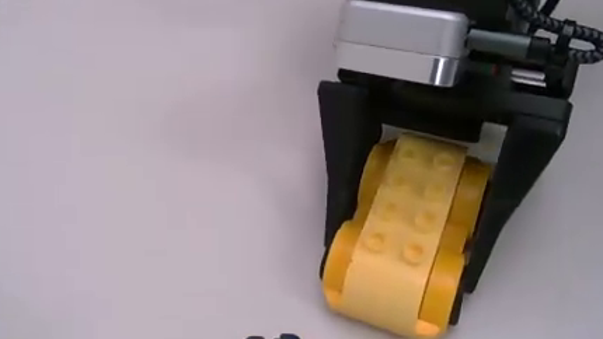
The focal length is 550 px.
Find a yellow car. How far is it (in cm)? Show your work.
Position in the image: (401, 233)
Endpoints: (379, 328), (430, 139)
Size in the image = √((430 - 379)² + (328 - 139)²) = 196 px
Physical size ≈ 8.9 cm
Depth = focal length × physical size / size in the image = 550 × 8.9 / 196 = 25.0 cm
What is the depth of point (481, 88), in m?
0.223
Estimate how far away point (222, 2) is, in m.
0.416
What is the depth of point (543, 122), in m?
0.211
